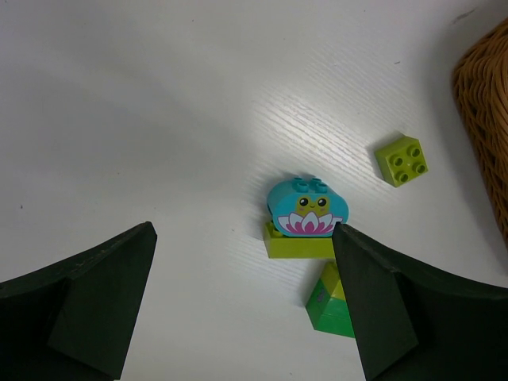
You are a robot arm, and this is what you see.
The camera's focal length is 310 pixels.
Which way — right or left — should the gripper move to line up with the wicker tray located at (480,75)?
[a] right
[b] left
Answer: [a] right
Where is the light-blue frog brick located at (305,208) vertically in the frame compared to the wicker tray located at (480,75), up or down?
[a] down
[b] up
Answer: [a] down
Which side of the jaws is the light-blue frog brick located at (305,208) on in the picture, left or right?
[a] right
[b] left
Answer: [a] right
